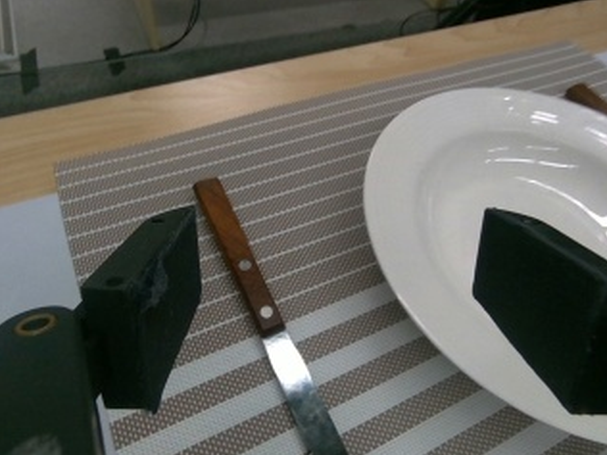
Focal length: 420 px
How far away does the brown wooden handle at pixel <237, 250> sit from the point where this was shot? Use a full sentence.
Measured from the camera, the brown wooden handle at pixel <237, 250> is 8.6 inches away.
Using depth, how far is the brown wooden handle at pixel <237, 250> from the plate at pixel <540, 179>? Use a full sentence.
The brown wooden handle at pixel <237, 250> and the plate at pixel <540, 179> sit about 7.9 inches from each other.
How far off is the plate at pixel <540, 179> from whoever took this picture? Use a full sentence.
The estimated depth of the plate at pixel <540, 179> from the camera is 10.8 inches.
